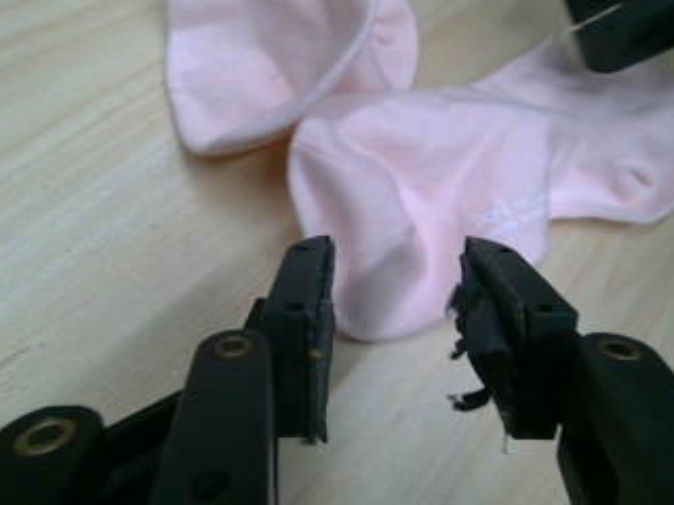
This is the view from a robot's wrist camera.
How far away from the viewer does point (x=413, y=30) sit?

18.3cm.

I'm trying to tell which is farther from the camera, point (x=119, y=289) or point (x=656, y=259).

Point (x=656, y=259).

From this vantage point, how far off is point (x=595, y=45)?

16.4cm.

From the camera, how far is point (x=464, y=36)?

19.4cm.

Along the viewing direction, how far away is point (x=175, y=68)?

14.8cm.

